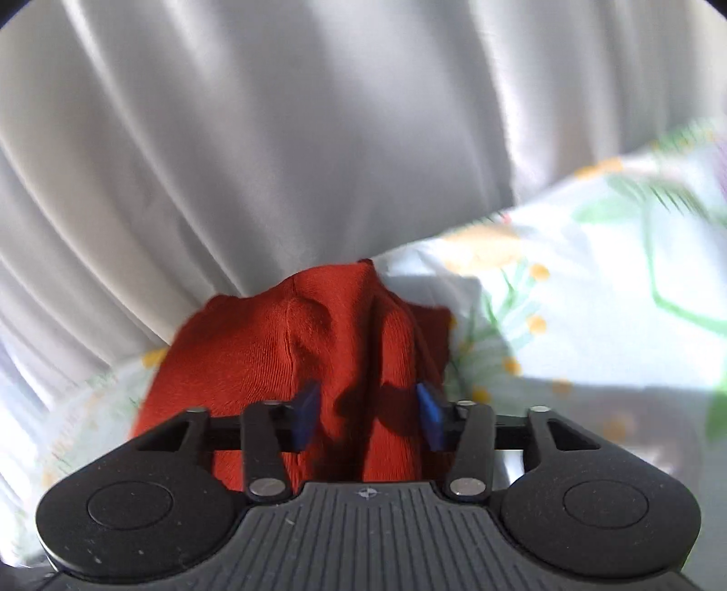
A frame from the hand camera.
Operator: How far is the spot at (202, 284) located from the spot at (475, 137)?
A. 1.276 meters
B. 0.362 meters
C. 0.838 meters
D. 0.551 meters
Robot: B.
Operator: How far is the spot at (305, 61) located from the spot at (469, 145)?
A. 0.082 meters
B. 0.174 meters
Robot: B.
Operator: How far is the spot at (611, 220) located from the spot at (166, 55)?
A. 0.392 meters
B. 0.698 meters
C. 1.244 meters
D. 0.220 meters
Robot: A.
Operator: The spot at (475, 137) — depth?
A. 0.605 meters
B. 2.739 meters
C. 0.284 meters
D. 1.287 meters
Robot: C.
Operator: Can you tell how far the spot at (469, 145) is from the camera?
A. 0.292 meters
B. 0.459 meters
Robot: A.
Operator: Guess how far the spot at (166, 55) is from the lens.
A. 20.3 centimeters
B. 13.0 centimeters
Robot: A.
